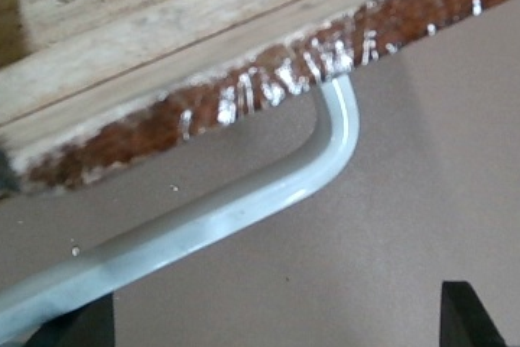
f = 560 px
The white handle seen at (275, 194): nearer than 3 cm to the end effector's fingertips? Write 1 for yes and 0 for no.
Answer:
0
